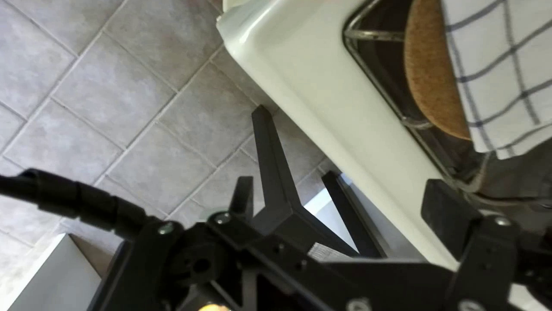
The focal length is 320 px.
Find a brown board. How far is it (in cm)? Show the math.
Location: (433, 73)
Edge pixels: (406, 78), (452, 67)
Size in the image = sqrt((452 - 406)**2 + (78 - 67)**2) = 47 px
Actual size ~ 3.6 cm
Distance = focal length * actual size / size in the image = 320 * 3.6 / 47 = 24.5 cm
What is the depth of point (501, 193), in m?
0.348
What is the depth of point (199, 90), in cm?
117.1
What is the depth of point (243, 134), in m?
1.273
